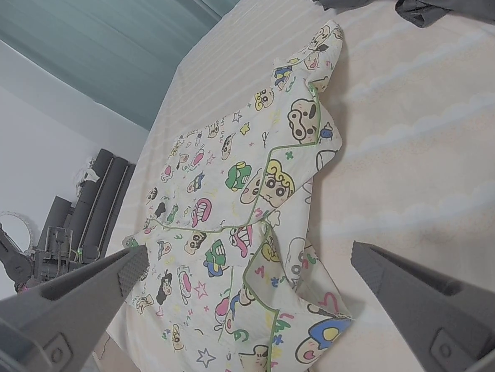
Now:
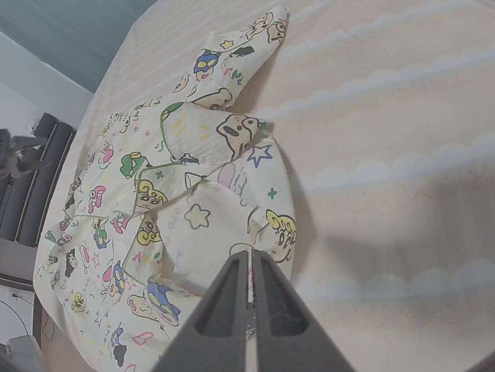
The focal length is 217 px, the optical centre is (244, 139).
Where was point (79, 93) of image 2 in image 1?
[134, 130]
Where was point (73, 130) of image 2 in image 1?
[130, 163]
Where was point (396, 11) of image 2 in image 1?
[410, 59]
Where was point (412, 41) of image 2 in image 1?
[424, 92]
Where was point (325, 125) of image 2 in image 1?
[348, 178]
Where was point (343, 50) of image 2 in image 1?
[363, 105]
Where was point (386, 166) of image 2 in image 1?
[396, 215]
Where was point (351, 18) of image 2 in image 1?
[370, 70]
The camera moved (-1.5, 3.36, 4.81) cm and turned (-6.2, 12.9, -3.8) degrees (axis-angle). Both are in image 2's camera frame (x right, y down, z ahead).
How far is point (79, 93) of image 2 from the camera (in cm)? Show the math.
In image 1: (134, 130)
Lens distortion: too large to triangulate
Depth by eye ≈ 195.6 cm
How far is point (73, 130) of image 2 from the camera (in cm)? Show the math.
In image 1: (130, 163)
Lens distortion: too large to triangulate
Depth by eye ≈ 184.9 cm
